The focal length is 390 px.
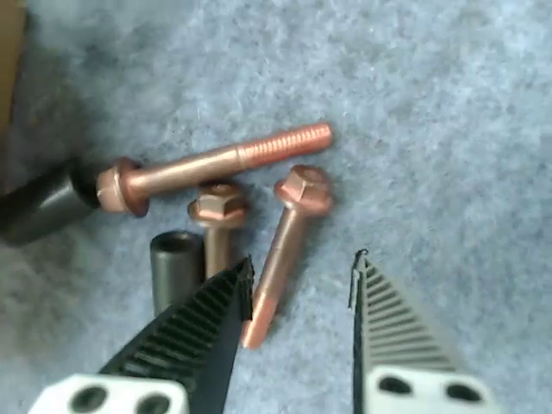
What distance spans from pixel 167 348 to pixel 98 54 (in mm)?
101

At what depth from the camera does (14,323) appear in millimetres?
175

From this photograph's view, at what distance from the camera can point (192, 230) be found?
15.2cm

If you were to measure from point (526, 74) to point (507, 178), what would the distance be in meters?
0.03

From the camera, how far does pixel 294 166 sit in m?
0.13

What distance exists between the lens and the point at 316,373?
0.17 m

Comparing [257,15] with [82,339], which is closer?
[257,15]

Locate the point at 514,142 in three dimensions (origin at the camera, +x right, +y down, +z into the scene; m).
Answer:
(0.079, -0.021, 0.129)

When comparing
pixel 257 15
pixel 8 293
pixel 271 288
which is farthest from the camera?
pixel 8 293

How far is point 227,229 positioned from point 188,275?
0.02 m

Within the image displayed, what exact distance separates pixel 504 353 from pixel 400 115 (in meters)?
0.11

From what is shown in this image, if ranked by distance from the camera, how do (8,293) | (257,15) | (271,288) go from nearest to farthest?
(257,15), (271,288), (8,293)

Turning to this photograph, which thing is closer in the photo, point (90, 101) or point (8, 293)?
point (90, 101)

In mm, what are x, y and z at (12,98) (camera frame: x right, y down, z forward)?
(-88, -36, 131)

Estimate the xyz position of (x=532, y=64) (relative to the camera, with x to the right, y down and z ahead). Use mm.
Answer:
(80, -44, 121)

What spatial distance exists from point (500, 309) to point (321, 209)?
0.08 meters

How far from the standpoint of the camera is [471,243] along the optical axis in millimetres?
143

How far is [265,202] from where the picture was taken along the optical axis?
0.14 metres

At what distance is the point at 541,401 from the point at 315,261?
0.12 meters

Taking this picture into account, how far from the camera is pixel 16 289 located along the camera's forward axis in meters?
0.17

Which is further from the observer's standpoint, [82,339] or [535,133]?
[82,339]

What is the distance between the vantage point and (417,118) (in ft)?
0.43

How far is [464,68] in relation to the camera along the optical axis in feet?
0.41
